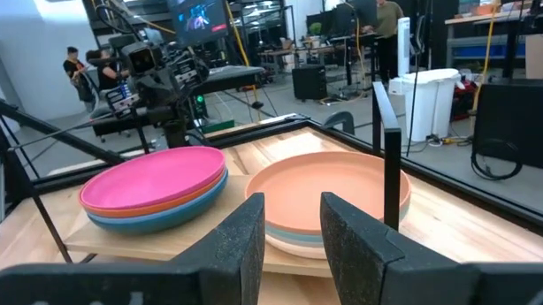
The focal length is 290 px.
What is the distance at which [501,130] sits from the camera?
192.3 cm

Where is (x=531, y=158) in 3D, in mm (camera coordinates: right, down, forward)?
(1668, 40, 1834)

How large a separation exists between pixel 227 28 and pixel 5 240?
97.1 centimetres

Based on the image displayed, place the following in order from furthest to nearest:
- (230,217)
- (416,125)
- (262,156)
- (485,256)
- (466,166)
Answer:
1. (416,125)
2. (466,166)
3. (262,156)
4. (485,256)
5. (230,217)

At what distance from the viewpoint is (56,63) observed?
175.54 inches

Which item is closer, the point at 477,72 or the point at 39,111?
the point at 477,72

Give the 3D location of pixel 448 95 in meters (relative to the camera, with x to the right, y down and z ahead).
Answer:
(1.525, -0.495, 2.456)

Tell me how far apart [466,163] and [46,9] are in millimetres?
5716

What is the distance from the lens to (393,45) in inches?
168.63

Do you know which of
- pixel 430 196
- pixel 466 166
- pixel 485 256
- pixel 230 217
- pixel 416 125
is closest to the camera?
pixel 230 217

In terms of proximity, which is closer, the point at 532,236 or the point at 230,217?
the point at 230,217

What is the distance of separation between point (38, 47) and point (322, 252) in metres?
5.712

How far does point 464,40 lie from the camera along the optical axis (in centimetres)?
381.1

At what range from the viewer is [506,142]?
73.48 inches

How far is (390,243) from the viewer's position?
0.220 ft

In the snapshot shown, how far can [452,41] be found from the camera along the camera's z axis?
3.995m

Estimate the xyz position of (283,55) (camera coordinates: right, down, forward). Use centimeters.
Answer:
(21.5, -177.1, 520.6)

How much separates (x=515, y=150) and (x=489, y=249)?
206.0cm

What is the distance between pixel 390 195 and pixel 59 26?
569.1 cm

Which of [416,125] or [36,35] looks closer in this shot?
[416,125]

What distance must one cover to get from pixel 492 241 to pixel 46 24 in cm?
578.0

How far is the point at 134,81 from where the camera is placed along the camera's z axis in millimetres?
534

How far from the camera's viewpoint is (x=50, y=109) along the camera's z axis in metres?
4.585
